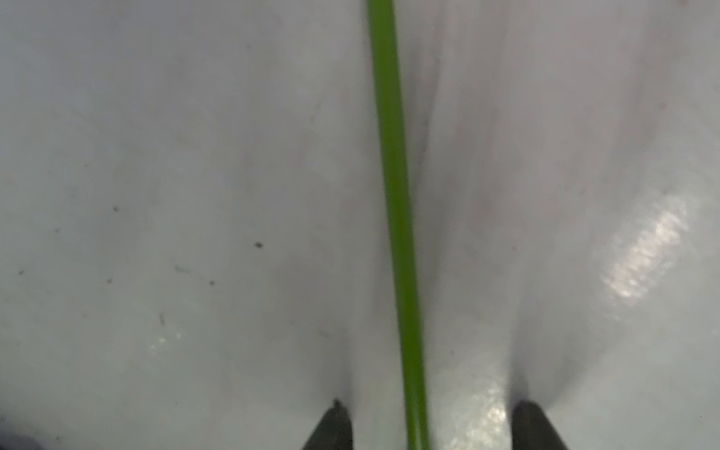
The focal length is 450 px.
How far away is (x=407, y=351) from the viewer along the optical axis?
98 mm

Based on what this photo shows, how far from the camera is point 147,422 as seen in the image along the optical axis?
0.392 ft

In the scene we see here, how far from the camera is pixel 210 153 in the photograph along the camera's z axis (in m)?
0.09

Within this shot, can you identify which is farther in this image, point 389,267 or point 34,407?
point 34,407

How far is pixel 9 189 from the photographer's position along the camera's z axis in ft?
0.34

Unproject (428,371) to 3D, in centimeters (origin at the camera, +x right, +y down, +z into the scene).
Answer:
(1.6, 2.9, 10.0)

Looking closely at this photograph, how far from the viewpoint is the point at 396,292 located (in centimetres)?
9.4

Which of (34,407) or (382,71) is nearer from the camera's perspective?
(382,71)

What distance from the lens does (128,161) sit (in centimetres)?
9.7

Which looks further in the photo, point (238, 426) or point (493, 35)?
point (238, 426)

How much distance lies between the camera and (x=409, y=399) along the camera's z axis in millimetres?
102

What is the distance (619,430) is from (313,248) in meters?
0.08

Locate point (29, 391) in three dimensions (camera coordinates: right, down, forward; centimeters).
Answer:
(-7.5, 3.5, 12.2)

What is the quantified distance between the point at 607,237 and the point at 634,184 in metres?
0.01

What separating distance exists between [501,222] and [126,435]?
10.0cm

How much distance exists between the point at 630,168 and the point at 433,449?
73 mm

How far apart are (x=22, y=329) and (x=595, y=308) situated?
12.5 cm

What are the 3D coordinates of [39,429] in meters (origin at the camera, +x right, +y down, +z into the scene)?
(-0.074, 0.044, 0.126)

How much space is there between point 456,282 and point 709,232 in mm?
49

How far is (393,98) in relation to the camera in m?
0.08

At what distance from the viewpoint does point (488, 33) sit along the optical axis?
0.242ft
